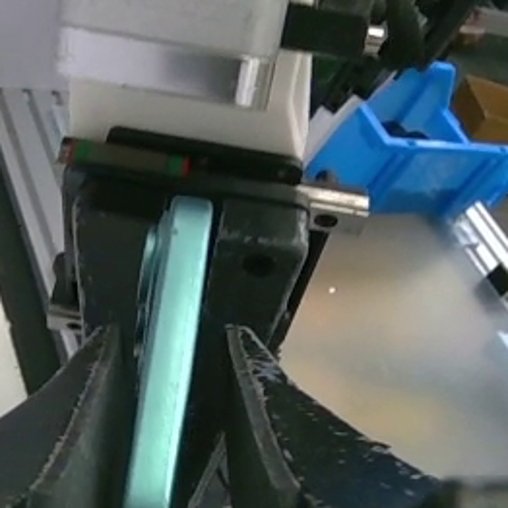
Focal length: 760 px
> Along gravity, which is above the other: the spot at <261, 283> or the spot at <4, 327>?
spot at <261, 283>
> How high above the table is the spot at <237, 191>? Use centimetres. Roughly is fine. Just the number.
35
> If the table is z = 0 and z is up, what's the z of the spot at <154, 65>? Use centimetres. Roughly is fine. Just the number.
39
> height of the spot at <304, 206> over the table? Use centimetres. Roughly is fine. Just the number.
35
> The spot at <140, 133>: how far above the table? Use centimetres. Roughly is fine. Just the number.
35
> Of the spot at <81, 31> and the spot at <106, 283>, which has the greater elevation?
spot at <81, 31>
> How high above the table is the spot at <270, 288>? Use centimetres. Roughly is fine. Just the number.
34
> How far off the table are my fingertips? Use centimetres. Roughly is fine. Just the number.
35
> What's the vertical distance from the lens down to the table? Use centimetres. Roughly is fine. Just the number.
46
